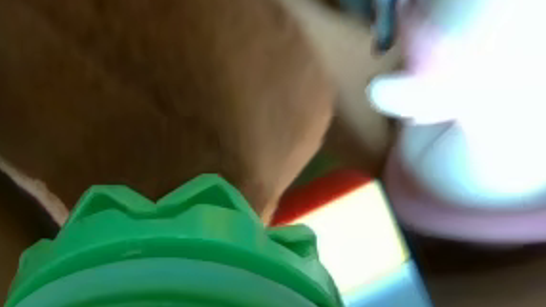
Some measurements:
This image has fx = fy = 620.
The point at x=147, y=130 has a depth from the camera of 0.123 metres.
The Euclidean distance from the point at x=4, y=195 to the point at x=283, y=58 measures 0.084 metres.
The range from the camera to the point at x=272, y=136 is 0.136 metres.
